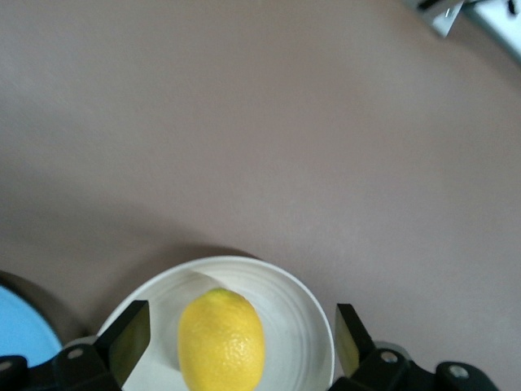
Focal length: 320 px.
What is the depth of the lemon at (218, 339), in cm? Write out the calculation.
Real size ≈ 5.6 cm
Edge pixels: (177, 339), (264, 339)
Apparent size = 264 - 177 = 87 px
Distance from the camera = focal length × real size / apparent size = 320 × 5.6 / 87 = 20.6 cm
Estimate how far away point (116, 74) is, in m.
0.232
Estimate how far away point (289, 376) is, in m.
0.271
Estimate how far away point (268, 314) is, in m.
0.263
